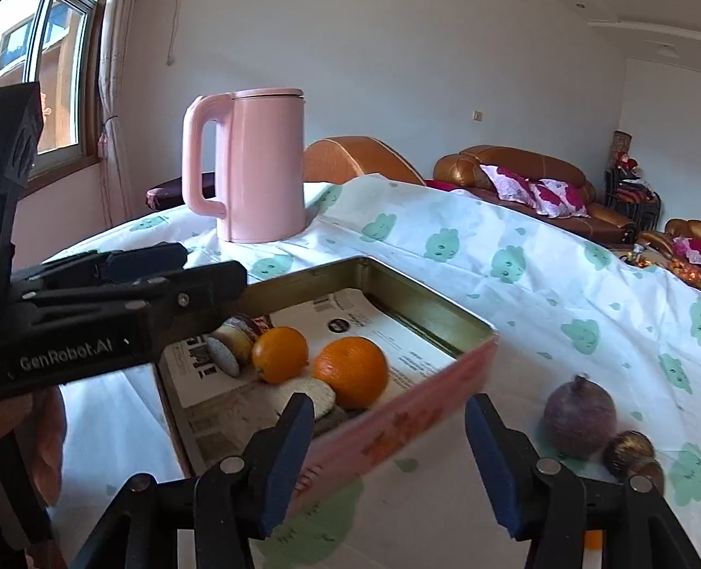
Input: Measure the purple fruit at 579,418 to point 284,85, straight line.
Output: The distance is about 250.3 centimetres.
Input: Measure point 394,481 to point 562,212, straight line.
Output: The distance is about 288.0 centimetres.
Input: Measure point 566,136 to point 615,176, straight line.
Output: The distance is about 85.8 centimetres.
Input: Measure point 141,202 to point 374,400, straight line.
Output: The distance is about 234.4 centimetres.
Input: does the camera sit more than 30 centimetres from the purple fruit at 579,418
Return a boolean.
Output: False
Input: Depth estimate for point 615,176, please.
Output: It's about 293.8 centimetres away.
